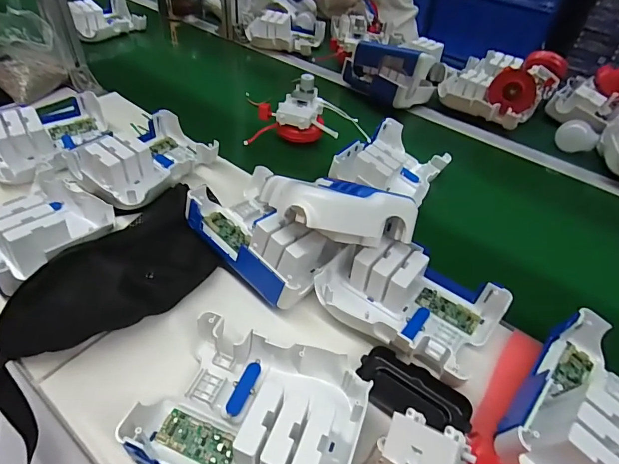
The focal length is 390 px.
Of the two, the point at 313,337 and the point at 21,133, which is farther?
the point at 21,133

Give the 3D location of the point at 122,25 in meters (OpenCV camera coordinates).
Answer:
(-0.492, -0.541, 1.018)

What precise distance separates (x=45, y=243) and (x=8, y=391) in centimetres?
16.1

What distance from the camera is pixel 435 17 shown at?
1975 mm

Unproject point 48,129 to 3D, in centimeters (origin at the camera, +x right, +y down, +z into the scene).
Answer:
(-43.5, -17.0, 64.6)

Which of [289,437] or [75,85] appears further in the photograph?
[75,85]

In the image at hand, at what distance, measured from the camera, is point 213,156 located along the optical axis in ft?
2.044

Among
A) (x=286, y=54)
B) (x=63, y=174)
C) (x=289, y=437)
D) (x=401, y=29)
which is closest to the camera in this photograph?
(x=289, y=437)

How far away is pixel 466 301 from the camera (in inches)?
18.32

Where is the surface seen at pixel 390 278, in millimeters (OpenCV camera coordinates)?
(89, 50, 423)

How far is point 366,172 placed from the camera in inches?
23.24

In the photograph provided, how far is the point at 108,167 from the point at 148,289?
20.7 cm

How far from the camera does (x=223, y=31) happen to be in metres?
1.068

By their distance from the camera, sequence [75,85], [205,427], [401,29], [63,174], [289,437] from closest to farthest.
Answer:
[289,437]
[205,427]
[63,174]
[75,85]
[401,29]

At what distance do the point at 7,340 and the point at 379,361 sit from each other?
0.384 m

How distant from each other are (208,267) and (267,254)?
8.5 centimetres

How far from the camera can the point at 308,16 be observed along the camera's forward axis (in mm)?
1118

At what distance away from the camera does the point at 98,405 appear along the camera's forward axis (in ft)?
1.240

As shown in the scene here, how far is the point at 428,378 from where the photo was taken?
0.391 metres

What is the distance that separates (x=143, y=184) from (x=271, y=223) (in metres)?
0.254

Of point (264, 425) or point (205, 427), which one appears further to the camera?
point (205, 427)

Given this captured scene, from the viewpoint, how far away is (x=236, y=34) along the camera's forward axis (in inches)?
41.80

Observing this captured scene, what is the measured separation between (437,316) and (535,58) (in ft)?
2.507
